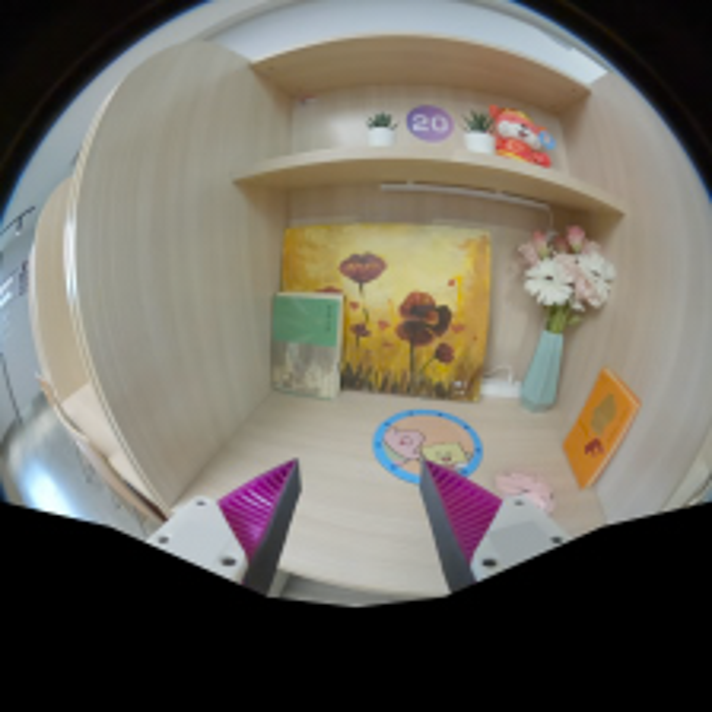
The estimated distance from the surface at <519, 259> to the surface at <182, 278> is 657 mm.
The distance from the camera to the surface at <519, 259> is 512 mm.
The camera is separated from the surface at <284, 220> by 638 mm.
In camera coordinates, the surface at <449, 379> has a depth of 615 mm.
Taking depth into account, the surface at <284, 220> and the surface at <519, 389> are 742 mm apart.
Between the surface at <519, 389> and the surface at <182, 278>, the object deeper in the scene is the surface at <519, 389>.
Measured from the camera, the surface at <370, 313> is 632 mm away.
